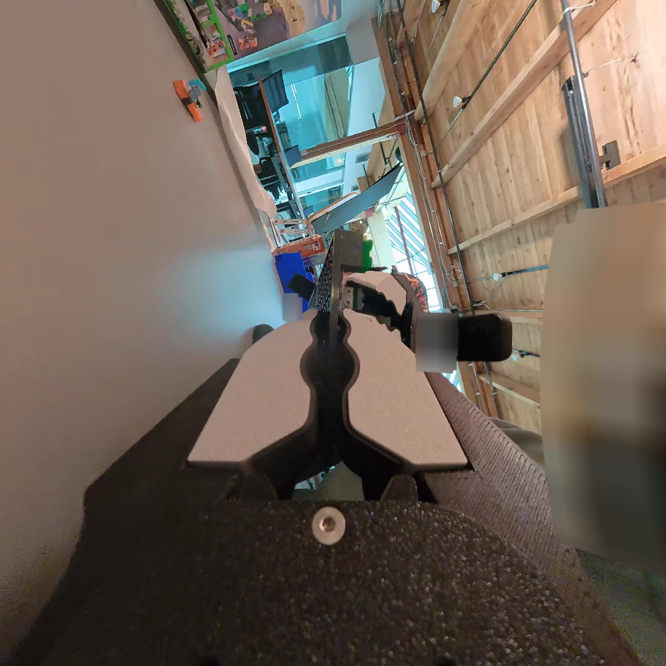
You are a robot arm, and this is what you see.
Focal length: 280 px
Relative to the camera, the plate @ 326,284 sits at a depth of 12.6 cm.
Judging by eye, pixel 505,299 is 442.3 cm from the camera.
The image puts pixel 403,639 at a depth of 3.8 cm.
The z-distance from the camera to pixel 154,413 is 14.7 cm.
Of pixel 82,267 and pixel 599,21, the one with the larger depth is pixel 599,21.
